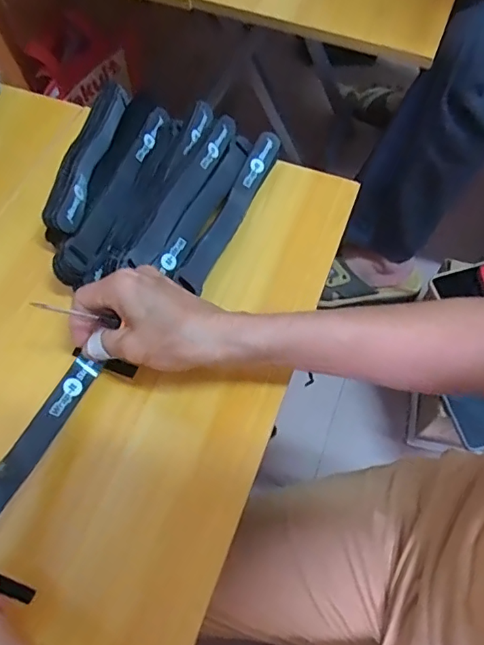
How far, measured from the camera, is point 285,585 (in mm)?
447

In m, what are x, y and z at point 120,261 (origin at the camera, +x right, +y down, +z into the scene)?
(-0.089, -0.045, 0.379)

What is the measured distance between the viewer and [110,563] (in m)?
0.38

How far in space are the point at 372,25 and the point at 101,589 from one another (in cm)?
69.5

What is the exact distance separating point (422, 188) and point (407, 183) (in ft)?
0.08

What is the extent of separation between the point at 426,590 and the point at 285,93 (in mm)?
1064

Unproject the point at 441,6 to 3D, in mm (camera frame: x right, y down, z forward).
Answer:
(242, -384, 626)

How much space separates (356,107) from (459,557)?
40.13 inches

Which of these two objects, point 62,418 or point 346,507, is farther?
point 346,507

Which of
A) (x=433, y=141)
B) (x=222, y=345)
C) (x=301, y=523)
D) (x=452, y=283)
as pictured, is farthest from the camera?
(x=452, y=283)

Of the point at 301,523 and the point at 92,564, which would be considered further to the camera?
the point at 301,523

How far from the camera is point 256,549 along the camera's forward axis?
0.45m

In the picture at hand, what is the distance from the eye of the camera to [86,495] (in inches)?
16.01

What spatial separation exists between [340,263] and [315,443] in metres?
0.33

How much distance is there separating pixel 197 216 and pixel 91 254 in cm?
9.2

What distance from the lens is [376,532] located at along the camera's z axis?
43.4 centimetres

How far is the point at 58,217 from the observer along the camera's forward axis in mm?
415

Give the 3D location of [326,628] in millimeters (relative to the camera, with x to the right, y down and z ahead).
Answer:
(73, 263, 442)

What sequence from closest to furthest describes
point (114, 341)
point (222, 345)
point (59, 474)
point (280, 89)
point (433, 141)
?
1. point (222, 345)
2. point (114, 341)
3. point (59, 474)
4. point (433, 141)
5. point (280, 89)

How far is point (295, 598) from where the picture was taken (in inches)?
17.53

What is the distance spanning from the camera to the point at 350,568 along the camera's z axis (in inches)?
17.15

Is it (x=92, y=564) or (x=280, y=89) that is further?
(x=280, y=89)

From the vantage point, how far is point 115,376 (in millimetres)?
396
